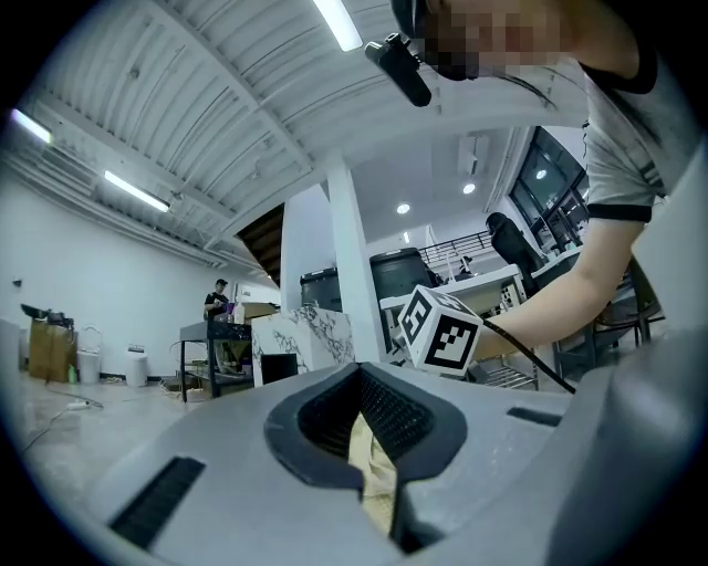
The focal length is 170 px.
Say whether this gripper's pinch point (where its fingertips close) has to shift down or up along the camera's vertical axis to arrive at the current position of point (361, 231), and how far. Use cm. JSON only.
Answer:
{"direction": "up", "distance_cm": 50.4}

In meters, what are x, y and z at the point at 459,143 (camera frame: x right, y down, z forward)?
(3.240, -4.286, 3.795)

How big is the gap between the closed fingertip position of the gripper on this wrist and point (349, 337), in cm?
100.5

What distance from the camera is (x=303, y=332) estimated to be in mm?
735

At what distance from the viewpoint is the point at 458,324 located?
149 millimetres

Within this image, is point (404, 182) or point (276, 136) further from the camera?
point (404, 182)

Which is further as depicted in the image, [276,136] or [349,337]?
[276,136]

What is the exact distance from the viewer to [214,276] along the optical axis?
331.0cm

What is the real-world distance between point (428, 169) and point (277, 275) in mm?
5664

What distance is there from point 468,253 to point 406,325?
778.1 cm

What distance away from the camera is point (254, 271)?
4.266 metres

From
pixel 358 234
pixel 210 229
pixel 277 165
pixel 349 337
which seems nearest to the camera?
pixel 349 337

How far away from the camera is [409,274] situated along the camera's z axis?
1434 millimetres

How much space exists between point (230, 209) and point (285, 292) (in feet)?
6.922

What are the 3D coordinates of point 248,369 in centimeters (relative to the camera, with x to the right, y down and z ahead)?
(-122.4, 102.3, 159.0)

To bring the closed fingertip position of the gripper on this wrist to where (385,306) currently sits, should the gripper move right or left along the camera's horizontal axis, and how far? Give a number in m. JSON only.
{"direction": "right", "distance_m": 0.141}

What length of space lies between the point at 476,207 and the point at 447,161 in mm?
3403

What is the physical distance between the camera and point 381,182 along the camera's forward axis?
5.167 metres

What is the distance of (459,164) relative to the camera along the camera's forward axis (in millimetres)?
4547

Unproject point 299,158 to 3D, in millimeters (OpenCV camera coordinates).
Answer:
(-690, -1510, 1734)

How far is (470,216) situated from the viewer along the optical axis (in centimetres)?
666.9

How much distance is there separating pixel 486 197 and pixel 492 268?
10.718ft

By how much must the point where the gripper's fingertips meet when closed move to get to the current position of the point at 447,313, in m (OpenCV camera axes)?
(0.081, -0.022, 0.038)

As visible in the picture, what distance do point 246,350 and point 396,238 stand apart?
7615mm

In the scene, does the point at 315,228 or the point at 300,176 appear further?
the point at 315,228

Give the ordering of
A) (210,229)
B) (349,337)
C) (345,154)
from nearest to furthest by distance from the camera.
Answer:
(349,337) → (345,154) → (210,229)

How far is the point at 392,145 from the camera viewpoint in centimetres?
168.9
